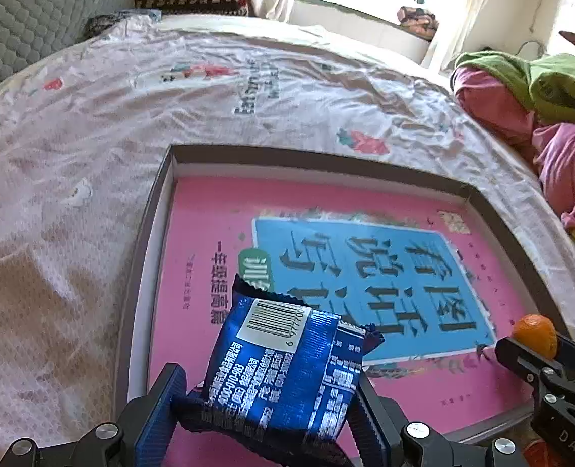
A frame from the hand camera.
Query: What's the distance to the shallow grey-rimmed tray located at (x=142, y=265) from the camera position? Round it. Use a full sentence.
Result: The shallow grey-rimmed tray located at (x=142, y=265) lies at roughly 15 cm from the camera.
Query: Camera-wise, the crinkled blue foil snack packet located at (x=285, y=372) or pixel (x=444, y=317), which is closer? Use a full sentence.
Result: Of the crinkled blue foil snack packet located at (x=285, y=372) and pixel (x=444, y=317), the camera is closer to the crinkled blue foil snack packet located at (x=285, y=372).
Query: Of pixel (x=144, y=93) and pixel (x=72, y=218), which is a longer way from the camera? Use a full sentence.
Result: Comparing how far pixel (x=144, y=93) and pixel (x=72, y=218) are from the camera, the farther is pixel (x=144, y=93).
